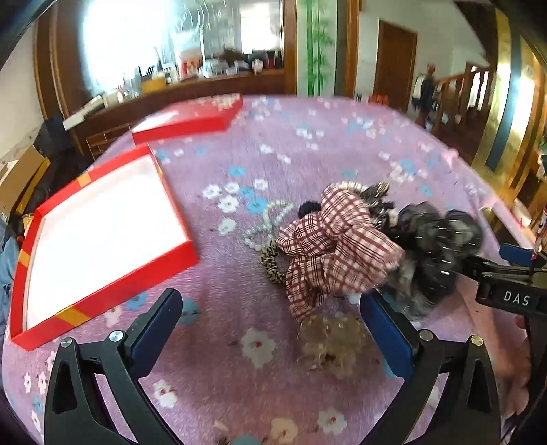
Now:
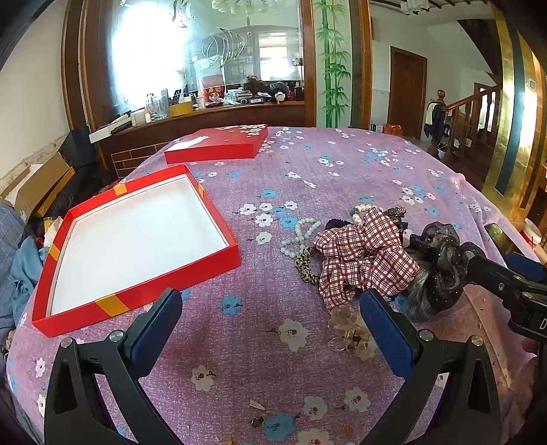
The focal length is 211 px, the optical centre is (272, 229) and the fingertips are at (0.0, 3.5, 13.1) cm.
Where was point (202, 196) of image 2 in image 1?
[163, 181]
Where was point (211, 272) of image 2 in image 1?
[167, 272]
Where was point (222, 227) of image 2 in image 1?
[180, 216]
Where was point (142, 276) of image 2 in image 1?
[102, 279]
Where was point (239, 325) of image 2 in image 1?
[198, 337]
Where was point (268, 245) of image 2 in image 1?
[231, 235]
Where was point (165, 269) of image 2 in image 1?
[124, 271]
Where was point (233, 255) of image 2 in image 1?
[189, 251]
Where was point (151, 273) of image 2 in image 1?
[112, 277]
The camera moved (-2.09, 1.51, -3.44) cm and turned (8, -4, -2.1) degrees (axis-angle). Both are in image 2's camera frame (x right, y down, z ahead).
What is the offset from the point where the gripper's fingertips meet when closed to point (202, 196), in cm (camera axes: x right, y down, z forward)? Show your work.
In image 1: (163, 181)
Lens distortion: too large to triangulate
Depth by eye ≈ 28.5 cm
Right of the camera ≈ -9.8 cm
Down from the camera ≈ -4.6 cm
From the fingertips = (right, down, depth) − fingertips = (-9.8, -4.6, 28.5) − (0.0, 3.5, 13.1) = (-9.8, -8.1, 15.4) cm
Between the fingers? no
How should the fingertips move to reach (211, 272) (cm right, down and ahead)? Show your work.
In image 1: (167, 272)
Lens distortion: too large to triangulate
Depth by eye ≈ 19.1 cm
Right of the camera ≈ -5.8 cm
Down from the camera ≈ 4.1 cm
From the fingertips = (right, down, depth) − fingertips = (-5.8, 4.1, 19.1) − (0.0, 3.5, 13.1) = (-5.8, 0.6, 6.0) cm
Between the fingers? no
